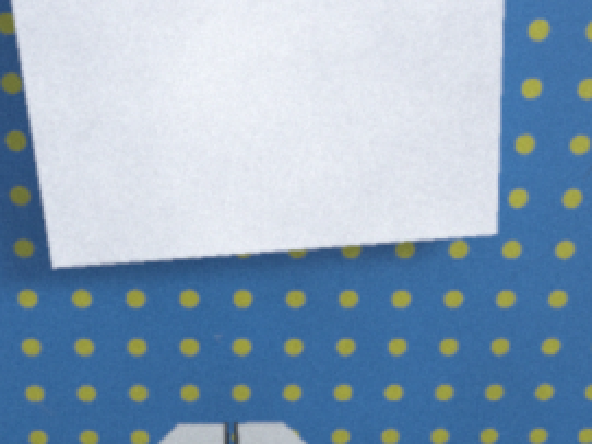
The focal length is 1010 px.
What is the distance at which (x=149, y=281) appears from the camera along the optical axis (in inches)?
6.08

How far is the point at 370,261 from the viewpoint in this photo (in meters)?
0.156

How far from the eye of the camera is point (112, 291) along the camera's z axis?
0.507ft

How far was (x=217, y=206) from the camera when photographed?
0.142 meters

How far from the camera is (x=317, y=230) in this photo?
0.144m

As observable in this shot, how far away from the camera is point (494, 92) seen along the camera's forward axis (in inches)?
5.50

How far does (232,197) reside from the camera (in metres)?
0.142

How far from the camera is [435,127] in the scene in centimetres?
14.1

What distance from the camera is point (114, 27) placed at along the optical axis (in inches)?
5.23
